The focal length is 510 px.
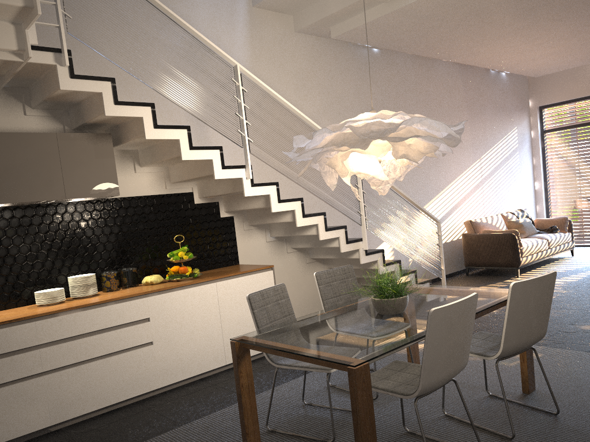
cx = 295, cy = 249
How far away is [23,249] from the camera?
4.17 metres

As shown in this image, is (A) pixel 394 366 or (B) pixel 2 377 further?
(B) pixel 2 377

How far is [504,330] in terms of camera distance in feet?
9.38

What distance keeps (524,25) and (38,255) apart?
20.6 feet

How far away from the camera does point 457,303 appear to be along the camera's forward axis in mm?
2478

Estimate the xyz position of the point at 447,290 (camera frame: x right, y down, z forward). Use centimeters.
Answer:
(113, 31, 378)

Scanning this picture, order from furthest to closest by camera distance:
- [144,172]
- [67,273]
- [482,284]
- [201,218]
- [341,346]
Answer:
[482,284]
[201,218]
[144,172]
[67,273]
[341,346]

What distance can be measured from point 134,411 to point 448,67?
23.8 ft

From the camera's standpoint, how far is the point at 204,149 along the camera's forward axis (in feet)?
14.1

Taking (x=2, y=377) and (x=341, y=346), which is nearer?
(x=341, y=346)

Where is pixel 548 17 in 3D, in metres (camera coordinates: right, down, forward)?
(3.13, -2.87, 6.31)

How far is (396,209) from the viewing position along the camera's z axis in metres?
5.96

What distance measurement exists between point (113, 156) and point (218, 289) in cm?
148

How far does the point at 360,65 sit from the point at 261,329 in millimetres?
4963

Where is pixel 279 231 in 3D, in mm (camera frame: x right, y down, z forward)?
(-179, -196, 5752)

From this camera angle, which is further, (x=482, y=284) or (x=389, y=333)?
(x=482, y=284)

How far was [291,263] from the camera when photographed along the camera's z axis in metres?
6.13

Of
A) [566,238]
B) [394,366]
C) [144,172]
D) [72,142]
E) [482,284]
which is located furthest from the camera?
[566,238]

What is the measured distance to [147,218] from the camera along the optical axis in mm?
4889

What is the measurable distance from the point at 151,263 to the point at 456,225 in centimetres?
551

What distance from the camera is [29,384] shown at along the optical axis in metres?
3.65

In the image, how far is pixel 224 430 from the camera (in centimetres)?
346

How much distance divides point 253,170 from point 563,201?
24.8 feet
